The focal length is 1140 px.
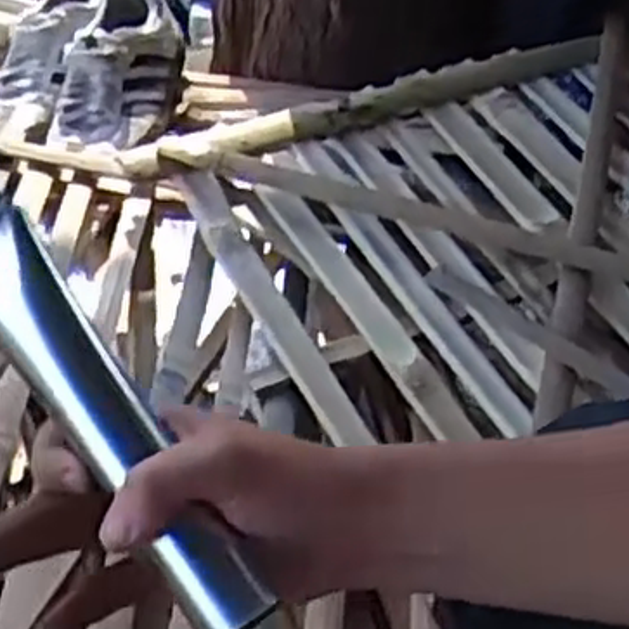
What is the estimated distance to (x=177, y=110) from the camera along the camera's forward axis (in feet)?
3.541

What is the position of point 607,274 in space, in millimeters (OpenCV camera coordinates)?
(212, -29, 820)

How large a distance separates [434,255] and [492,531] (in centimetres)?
42.0

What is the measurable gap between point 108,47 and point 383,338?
0.439m

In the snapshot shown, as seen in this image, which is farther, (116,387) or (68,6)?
(68,6)

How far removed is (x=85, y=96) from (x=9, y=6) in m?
1.742

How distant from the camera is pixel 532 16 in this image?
3.833 feet

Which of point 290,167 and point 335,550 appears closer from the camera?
point 335,550

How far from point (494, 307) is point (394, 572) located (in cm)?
38.1

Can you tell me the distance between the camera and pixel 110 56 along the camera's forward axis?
104.1 cm

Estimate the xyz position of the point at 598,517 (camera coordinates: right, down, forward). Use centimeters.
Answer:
(10.9, 7.7, 43.4)

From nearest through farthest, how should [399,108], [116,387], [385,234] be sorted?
1. [116,387]
2. [385,234]
3. [399,108]

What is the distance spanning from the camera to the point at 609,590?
43.5 centimetres

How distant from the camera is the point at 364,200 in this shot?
0.852 metres

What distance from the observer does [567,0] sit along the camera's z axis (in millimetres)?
1136

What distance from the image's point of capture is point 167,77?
107.2cm

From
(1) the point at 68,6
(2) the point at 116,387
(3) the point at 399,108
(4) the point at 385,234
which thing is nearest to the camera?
(2) the point at 116,387

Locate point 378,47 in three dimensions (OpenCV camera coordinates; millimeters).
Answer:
(65, -272, 1158)

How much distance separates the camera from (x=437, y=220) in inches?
33.30

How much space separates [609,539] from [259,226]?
0.481 metres

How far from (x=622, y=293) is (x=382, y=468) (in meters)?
0.449

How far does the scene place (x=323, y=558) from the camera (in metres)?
0.420

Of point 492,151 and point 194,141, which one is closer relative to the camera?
point 194,141
